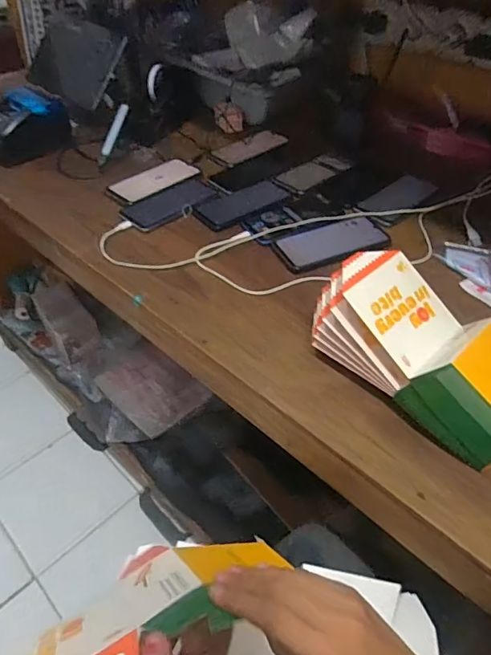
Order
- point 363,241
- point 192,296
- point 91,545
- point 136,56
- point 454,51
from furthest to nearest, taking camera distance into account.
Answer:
point 91,545 > point 136,56 > point 454,51 > point 363,241 > point 192,296

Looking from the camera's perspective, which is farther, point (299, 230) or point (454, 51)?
point (454, 51)

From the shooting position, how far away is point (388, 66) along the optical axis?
90.1cm

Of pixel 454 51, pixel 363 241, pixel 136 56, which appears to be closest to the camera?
pixel 363 241

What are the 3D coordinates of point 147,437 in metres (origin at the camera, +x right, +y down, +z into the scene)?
(-0.247, 0.276, 1.178)

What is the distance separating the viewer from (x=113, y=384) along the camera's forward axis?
1.22 meters

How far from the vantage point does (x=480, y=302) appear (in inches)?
24.95

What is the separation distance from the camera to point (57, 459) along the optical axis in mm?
1408

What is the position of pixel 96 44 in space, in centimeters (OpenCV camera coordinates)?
(-33.0, -62.8, 103.9)

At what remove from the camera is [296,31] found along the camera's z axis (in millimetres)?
939

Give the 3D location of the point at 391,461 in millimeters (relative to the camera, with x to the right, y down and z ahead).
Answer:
(144, 132, 464)

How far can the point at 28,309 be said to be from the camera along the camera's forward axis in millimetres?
1489

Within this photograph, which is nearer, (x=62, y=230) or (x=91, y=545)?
(x=62, y=230)

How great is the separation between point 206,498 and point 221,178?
27.82 inches

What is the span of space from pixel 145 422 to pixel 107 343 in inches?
9.21

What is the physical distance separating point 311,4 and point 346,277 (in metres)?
0.71

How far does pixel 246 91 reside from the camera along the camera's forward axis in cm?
98.4

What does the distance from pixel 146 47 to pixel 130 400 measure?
2.725ft

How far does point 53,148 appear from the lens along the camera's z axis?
92.4 centimetres

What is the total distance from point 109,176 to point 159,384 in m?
0.53

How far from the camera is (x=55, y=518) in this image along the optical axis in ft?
4.37

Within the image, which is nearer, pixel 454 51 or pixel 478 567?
pixel 478 567

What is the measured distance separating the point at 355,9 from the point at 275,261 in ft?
1.87
